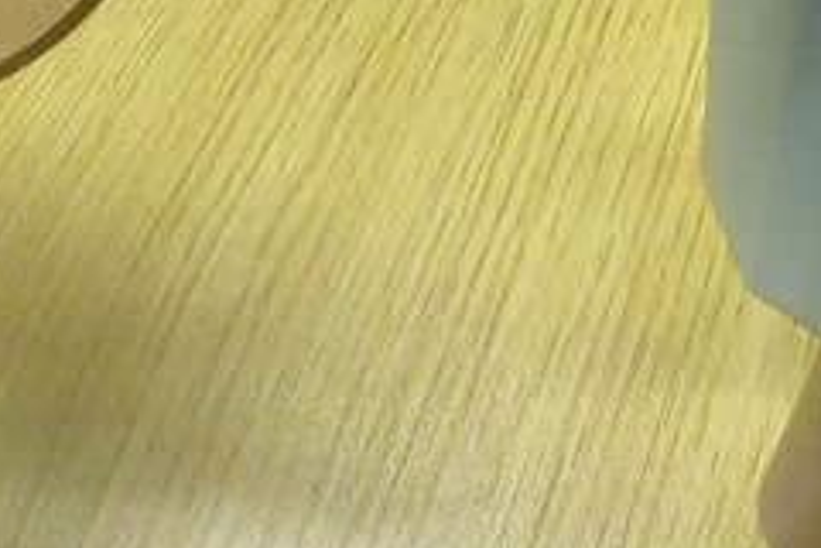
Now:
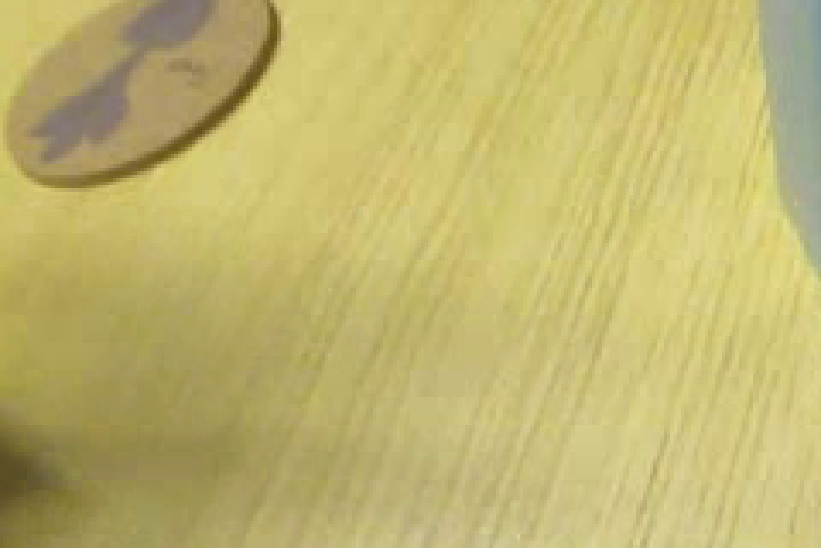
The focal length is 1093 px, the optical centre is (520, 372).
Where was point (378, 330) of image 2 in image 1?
[232, 308]
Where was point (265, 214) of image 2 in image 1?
[109, 152]
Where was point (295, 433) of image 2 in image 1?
[147, 399]
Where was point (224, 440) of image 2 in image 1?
[67, 403]
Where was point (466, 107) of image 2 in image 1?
[345, 39]
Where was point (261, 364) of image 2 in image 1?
[99, 342]
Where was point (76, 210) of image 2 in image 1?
out of view
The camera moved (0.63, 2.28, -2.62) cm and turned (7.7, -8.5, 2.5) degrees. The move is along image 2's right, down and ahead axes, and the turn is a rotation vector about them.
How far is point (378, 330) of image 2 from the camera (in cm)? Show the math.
Same point in image 1: (232, 308)
Lens distortion: too large to triangulate
Depth by eye ≈ 20.9 cm
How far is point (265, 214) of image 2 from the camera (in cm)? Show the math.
Same point in image 1: (109, 152)
Lens distortion: too large to triangulate
Depth by eye ≈ 23.6 cm
